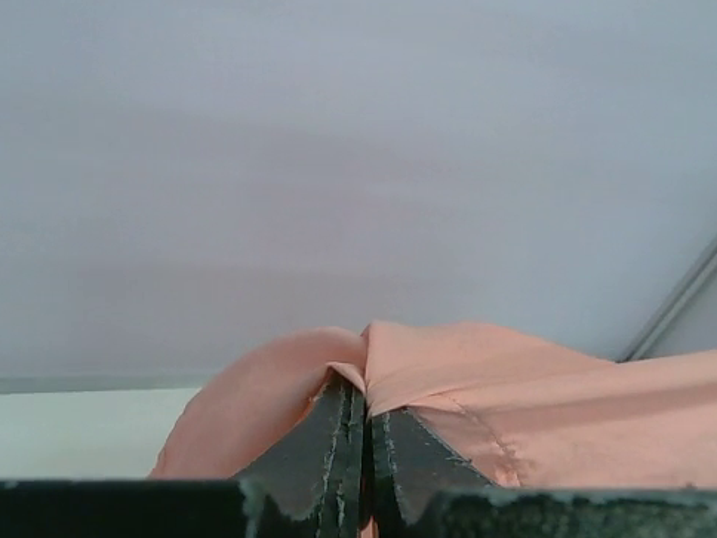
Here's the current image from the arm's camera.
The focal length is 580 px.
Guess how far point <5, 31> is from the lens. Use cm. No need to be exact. Approx. 53 centimetres.
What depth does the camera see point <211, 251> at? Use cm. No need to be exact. Approx. 73 centimetres.
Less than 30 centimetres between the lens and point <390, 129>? No.
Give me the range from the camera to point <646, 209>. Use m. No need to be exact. Approx. 0.87 metres.
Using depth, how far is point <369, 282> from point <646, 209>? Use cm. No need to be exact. Approx. 44 centimetres.
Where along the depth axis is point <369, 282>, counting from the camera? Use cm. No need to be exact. Approx. 83 centimetres.
